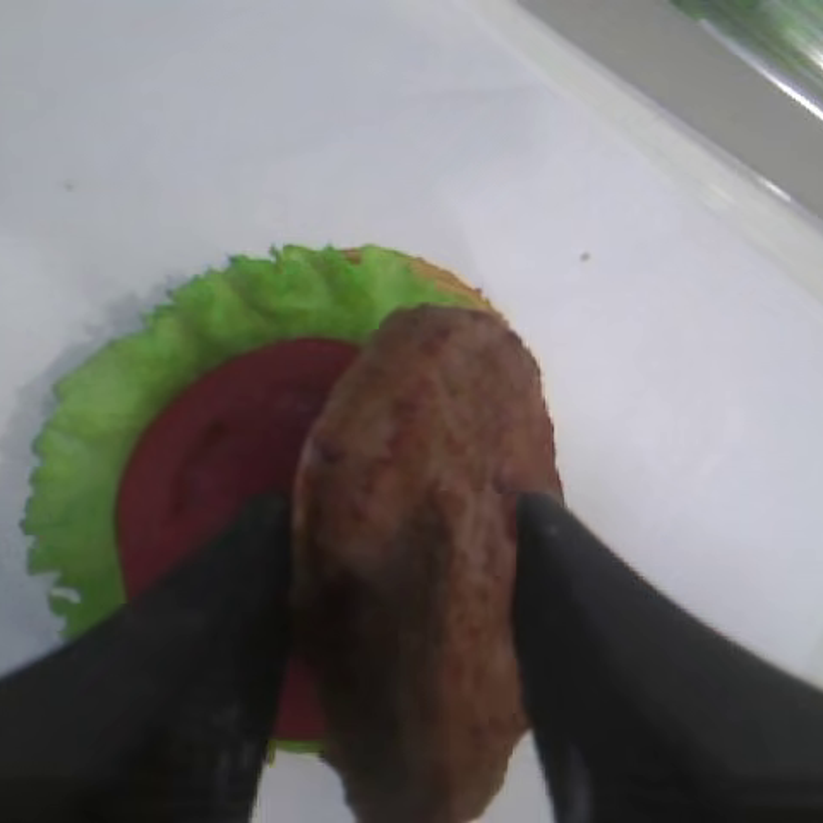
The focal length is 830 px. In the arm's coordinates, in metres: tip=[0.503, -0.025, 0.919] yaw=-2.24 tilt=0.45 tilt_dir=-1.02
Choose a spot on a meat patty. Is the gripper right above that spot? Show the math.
Meat patty: at (415, 575)
Where the gripper would land: (408, 557)
Gap right in the image ~ -0.001 m
Gap up in the image ~ -0.001 m
Image right, in the arm's axes = (cos(yaw), sin(yaw)) = (cos(-2.24), sin(-2.24)) = (-0.620, -0.784)
Image up, in the arm's axes = (-sin(yaw), cos(yaw)) = (0.784, -0.620)
Move = gap right * image right + gap up * image up = -0.001 * (-0.620, -0.784) + (-0.001) * (0.784, -0.620) = (0.000, 0.001) m
New position = tip + move = (0.503, -0.025) + (0.000, 0.001) = (0.503, -0.024) m
Distance to move = sqrt(0.000**2 + 0.001**2) = 0.001 m
Lined up (within 0.02 m)? 0.001 < 0.02, so yes
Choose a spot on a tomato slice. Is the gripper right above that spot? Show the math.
Tomato slice: at (210, 465)
Where the gripper would land: (408, 557)
Gap right in the image ~ -0.032 m
Gap up in the image ~ 0.010 m
Image right, in the arm's axes = (cos(yaw), sin(yaw)) = (cos(-2.24), sin(-2.24)) = (-0.620, -0.784)
Image up, in the arm's axes = (-sin(yaw), cos(yaw)) = (0.784, -0.620)
Move = gap right * image right + gap up * image up = -0.032 * (-0.620, -0.784) + 0.010 * (0.784, -0.620) = (0.028, 0.019) m
New position = tip + move = (0.503, -0.025) + (0.028, 0.019) = (0.531, -0.006) m
Distance to move = sqrt(0.028**2 + 0.019**2) = 0.034 m
Lined up (within 0.02 m)? 0.034 >= 0.02, so no
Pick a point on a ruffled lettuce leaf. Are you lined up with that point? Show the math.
Ruffled lettuce leaf: at (141, 386)
Where the gripper would land: (408, 557)
Gap right in the image ~ -0.046 m
Gap up in the image ~ 0.026 m
Image right, in the arm's axes = (cos(yaw), sin(yaw)) = (cos(-2.24), sin(-2.24)) = (-0.620, -0.784)
Image up, in the arm's axes = (-sin(yaw), cos(yaw)) = (0.784, -0.620)
Move = gap right * image right + gap up * image up = -0.046 * (-0.620, -0.784) + 0.026 * (0.784, -0.620) = (0.049, 0.020) m
New position = tip + move = (0.503, -0.025) + (0.049, 0.020) = (0.552, -0.005) m
Distance to move = sqrt(0.049**2 + 0.020**2) = 0.053 m
Lined up (within 0.02 m)? 0.053 >= 0.02, so no
